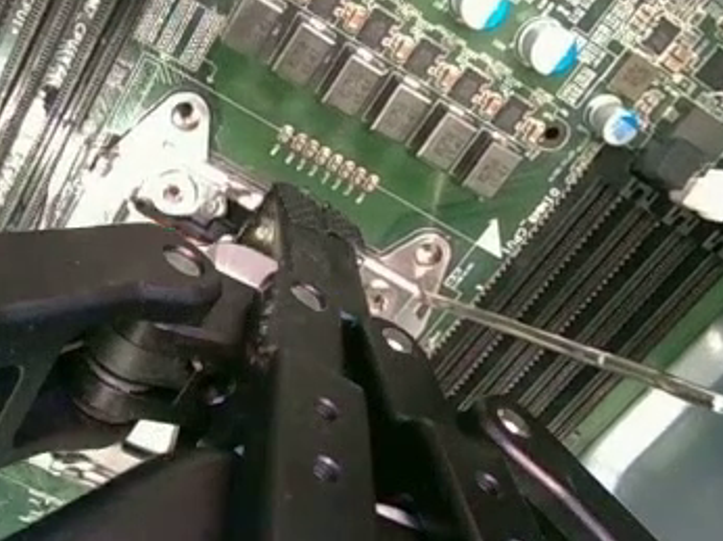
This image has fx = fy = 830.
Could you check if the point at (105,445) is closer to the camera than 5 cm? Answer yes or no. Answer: no
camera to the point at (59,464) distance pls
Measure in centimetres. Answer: 18.4 cm
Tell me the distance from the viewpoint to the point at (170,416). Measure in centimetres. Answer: 10.9 cm
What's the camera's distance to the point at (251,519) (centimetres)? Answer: 7.2 cm
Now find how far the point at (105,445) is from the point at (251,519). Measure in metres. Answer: 0.041 m
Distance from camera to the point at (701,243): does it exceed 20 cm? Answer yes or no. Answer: no
